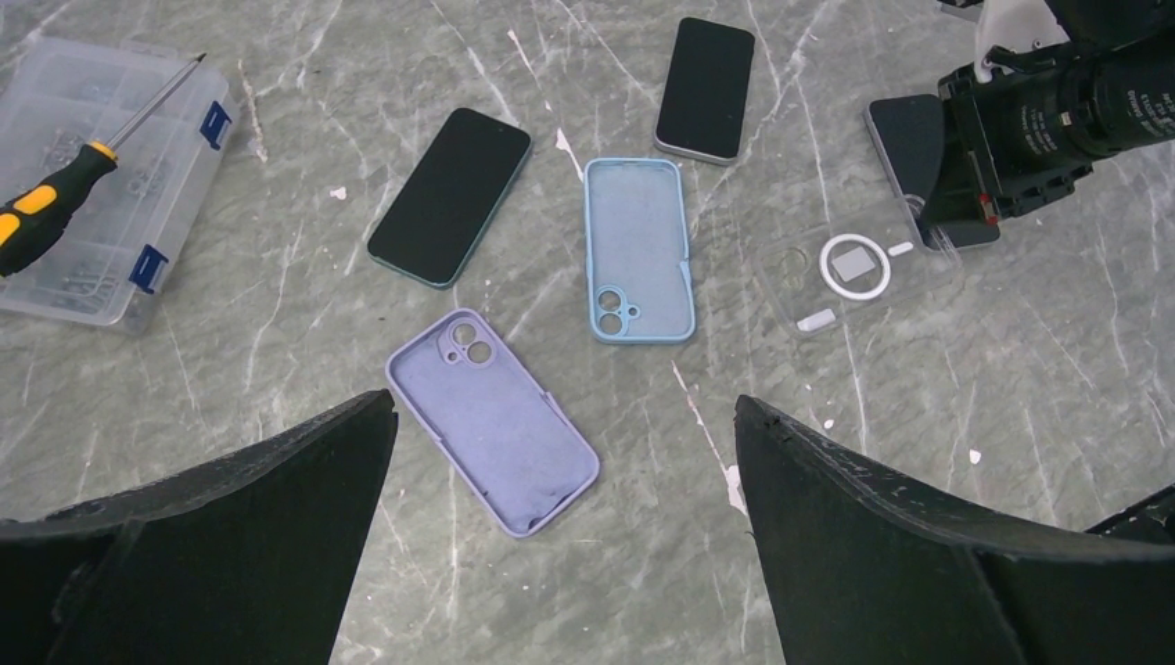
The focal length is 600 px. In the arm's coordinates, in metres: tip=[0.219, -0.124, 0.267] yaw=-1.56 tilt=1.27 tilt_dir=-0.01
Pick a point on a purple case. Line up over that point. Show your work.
Purple case: pixel (516, 449)
Spot straight below the gripper: (542, 509)
Gap right in the picture ≈ -0.019 m
Gap up in the picture ≈ 0.038 m
Picture right, in the arm's axes = (cos(yaw), sin(yaw)) = (cos(-1.56), sin(-1.56)) = (0.011, -1.000)
Picture up, in the arm's axes = (-sin(yaw), cos(yaw)) = (1.000, 0.011)
Move = gap right × picture right + gap up × picture up = -0.019 × (0.011, -1.000) + 0.038 × (1.000, 0.011) = (0.038, 0.019) m
Goal = tip + move = (0.219, -0.124) + (0.038, 0.019) = (0.257, -0.105) m
Distance to move = √(0.038² + 0.019²) = 0.042 m
Lined up before the move (within 0.02 m)? 0.042 ≥ 0.02, so no
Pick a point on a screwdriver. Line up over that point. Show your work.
Screwdriver: pixel (38, 214)
Spot straight below the gripper: (542, 509)
Gap right in the picture ≈ -0.314 m
Gap up in the picture ≈ 0.159 m
Picture right, in the arm's axes = (cos(yaw), sin(yaw)) = (cos(-1.56), sin(-1.56)) = (0.011, -1.000)
Picture up, in the arm's axes = (-sin(yaw), cos(yaw)) = (1.000, 0.011)
Move = gap right × picture right + gap up × picture up = -0.314 × (0.011, -1.000) + 0.159 × (1.000, 0.011) = (0.156, 0.316) m
Goal = tip + move = (0.219, -0.124) + (0.156, 0.316) = (0.375, 0.192) m
Distance to move = √(0.156² + 0.316²) = 0.352 m
Lined up before the move (within 0.02 m)? 0.352 ≥ 0.02, so no
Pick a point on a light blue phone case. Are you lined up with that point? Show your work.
Light blue phone case: pixel (633, 201)
Spot straight below the gripper: (542, 509)
Gap right in the picture ≈ 0.062 m
Gap up in the picture ≈ 0.232 m
Picture right, in the arm's axes = (cos(yaw), sin(yaw)) = (cos(-1.56), sin(-1.56)) = (0.011, -1.000)
Picture up, in the arm's axes = (-sin(yaw), cos(yaw)) = (1.000, 0.011)
Move = gap right × picture right + gap up × picture up = 0.062 × (0.011, -1.000) + 0.232 × (1.000, 0.011) = (0.233, -0.059) m
Goal = tip + move = (0.219, -0.124) + (0.233, -0.059) = (0.452, -0.183) m
Distance to move = √(0.233² + (-0.059)²) = 0.240 m
Lined up (within 0.02 m)? 0.240 ≥ 0.02, so no
